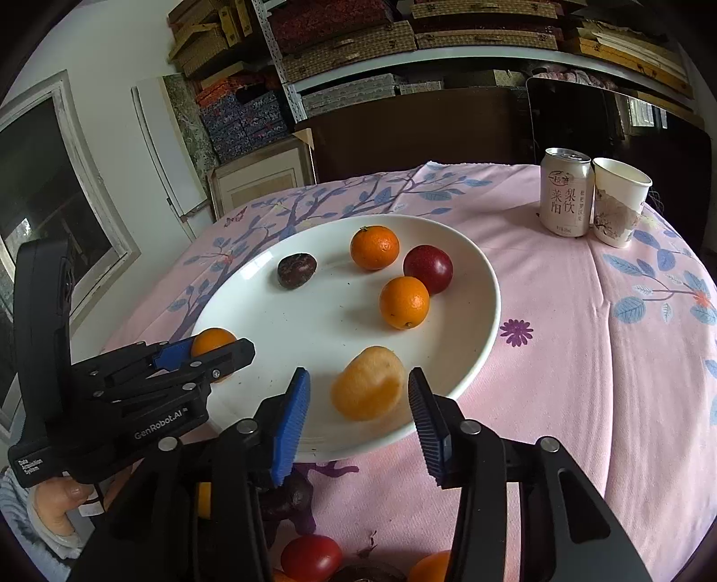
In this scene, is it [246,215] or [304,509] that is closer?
[304,509]

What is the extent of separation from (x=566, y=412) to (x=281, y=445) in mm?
158

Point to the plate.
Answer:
(291,323)

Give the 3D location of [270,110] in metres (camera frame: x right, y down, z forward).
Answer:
(-0.423, -0.918, 1.013)

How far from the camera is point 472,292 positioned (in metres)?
0.190

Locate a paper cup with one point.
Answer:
(621, 202)

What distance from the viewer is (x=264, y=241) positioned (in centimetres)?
39.4

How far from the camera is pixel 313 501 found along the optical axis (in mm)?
129

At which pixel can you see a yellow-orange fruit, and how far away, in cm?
[369, 383], 13.6 cm

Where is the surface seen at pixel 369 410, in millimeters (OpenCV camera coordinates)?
(4, 55, 138)

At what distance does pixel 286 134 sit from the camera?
1084mm

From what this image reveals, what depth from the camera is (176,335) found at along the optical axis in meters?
0.286

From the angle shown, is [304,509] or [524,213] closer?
[304,509]

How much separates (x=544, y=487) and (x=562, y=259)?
9.43 inches

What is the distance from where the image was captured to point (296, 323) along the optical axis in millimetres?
238

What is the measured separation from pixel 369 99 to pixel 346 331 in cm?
106.0

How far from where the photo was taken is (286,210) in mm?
464

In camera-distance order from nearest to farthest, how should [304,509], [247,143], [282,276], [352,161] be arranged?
1. [304,509]
2. [282,276]
3. [352,161]
4. [247,143]

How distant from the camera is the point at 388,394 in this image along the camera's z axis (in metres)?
0.138

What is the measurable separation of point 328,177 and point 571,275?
1072 mm

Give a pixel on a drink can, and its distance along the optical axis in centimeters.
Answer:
(565, 197), 20.7 centimeters
